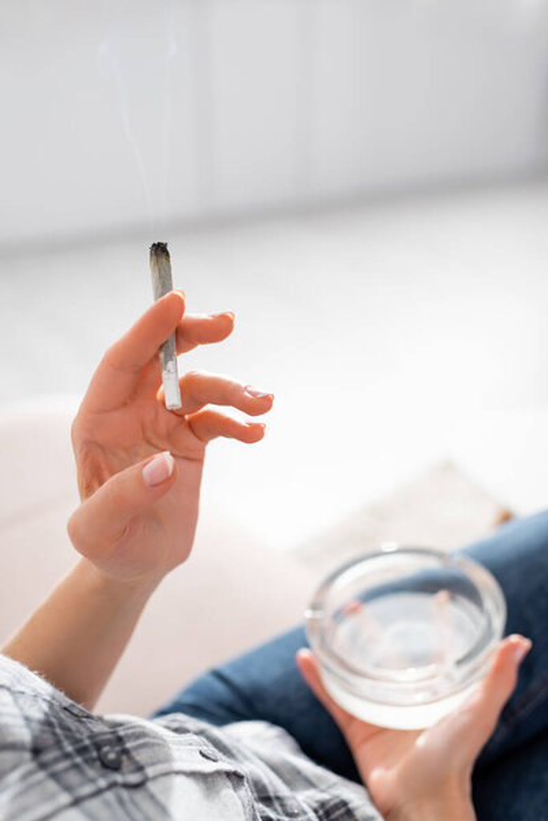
[request] Not the pixel distance, the real one: how far is the clear glass ashtray at (x=406, y=634) from the ashtray rim at (x=458, y=665) in centimeters? Return JSON.
[reply] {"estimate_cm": 6.6}
[request] Does the surface at (x=22, y=88) appear deeper in the image than the surface at (x=223, y=590)? Return JSON.
[reply] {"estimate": false}
[request] Tell me the distance from the viewpoint to the ashtray rim. Report lengths in centimeters. Return JSON.
[reply] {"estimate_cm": 71.9}
[request] I'd like the distance from the camera to the clear glass ashtray at (x=406, y=634). Report lengths in centimeters. Return JSON.
[reply] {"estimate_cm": 78.2}
[request] Using depth, how far is the surface at (x=223, y=590) from the surface at (x=22, y=88) in centimeters? Return JSON.
[reply] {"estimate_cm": 36.4}
[request] Estimate the camera's range to the surface at (x=19, y=175). Report lengths in centimeters. Return JSON.
[reply] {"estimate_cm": 55.0}
[request] I'd like the distance from the camera to the surface at (x=130, y=552). Report lengths in centimeters. Return JSON.
[reply] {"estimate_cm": 59.5}
[request] Please give distance of the surface at (x=130, y=552) from the surface at (x=19, y=175). Report lengths in centimeters. Return JSON.
[reply] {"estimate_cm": 15.8}
